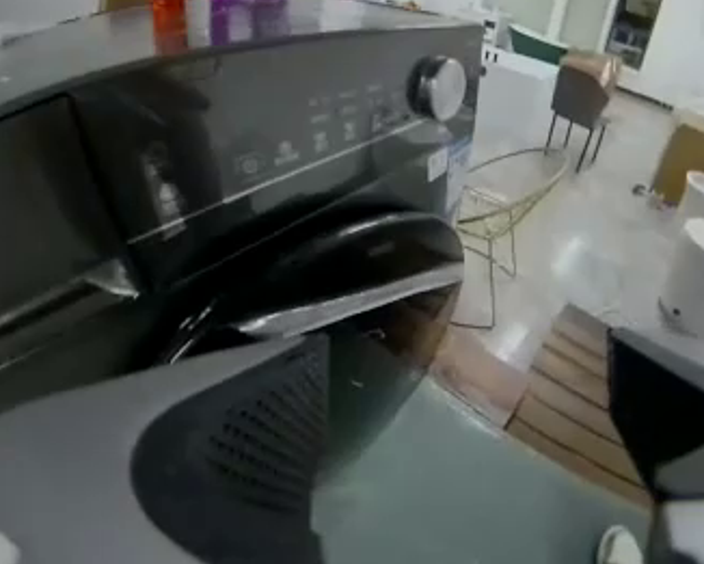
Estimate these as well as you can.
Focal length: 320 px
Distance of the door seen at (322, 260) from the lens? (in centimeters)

approx. 27.3 centimeters

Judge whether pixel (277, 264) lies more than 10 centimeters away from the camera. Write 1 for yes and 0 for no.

1

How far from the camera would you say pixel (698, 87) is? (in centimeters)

approx. 237.3 centimeters

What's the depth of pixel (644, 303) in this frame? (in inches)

approx. 47.0 inches

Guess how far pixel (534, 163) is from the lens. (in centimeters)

approx. 204.2 centimeters

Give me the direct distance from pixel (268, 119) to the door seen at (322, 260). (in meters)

approx. 0.116 meters

